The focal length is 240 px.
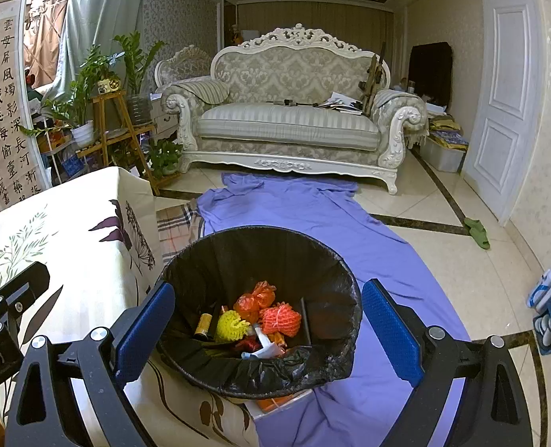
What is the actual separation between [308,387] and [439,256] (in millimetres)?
1239

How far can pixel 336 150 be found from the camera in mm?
1525

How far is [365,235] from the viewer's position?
1233mm

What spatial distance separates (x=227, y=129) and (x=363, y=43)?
166.61 inches

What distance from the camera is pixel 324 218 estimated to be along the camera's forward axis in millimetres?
1352

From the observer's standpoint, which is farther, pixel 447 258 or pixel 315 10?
pixel 315 10

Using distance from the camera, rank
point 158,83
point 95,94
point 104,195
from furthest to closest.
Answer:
point 158,83
point 95,94
point 104,195

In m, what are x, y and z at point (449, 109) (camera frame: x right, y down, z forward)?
(2.134, -1.368, 2.182)

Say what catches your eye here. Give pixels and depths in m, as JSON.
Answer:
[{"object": "bin", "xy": [205, 258], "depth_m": 0.381}, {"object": "small can", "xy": [203, 325], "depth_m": 0.362}]

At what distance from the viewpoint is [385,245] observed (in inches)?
46.06

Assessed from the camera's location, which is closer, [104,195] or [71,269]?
[71,269]

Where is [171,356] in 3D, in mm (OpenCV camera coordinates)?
(-113, 147, 222)

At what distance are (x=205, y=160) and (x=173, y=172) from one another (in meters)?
0.259

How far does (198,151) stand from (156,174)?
36.0cm

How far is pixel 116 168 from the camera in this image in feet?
1.477

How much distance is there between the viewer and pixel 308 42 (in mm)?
1779

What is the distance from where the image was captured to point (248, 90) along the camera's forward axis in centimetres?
193.3

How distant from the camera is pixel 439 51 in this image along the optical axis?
2011 mm
